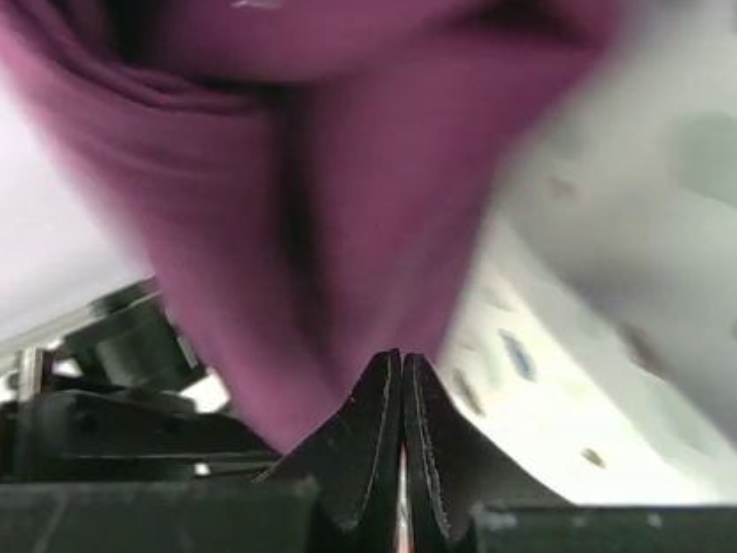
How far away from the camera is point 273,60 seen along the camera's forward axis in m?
0.121

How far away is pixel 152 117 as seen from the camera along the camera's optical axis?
12.3cm

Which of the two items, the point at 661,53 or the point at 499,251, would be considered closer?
the point at 661,53

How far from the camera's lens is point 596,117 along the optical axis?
11.6 centimetres

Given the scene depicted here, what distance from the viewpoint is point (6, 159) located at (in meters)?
0.706

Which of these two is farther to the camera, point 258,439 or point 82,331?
point 82,331

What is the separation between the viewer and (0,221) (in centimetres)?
74.9

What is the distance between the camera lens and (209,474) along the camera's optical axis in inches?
10.33

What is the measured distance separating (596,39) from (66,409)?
198 millimetres

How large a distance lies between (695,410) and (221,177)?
10.0cm

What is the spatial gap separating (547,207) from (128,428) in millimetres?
170

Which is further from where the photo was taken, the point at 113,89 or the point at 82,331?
the point at 82,331

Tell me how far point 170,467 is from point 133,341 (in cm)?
27.4

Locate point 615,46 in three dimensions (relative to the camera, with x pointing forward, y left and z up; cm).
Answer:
(10.3, -3.7, 3.5)

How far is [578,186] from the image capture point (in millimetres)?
129

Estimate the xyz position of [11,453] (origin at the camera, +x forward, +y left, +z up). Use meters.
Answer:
(0.229, 0.115, -0.057)

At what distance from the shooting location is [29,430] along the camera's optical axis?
0.749ft
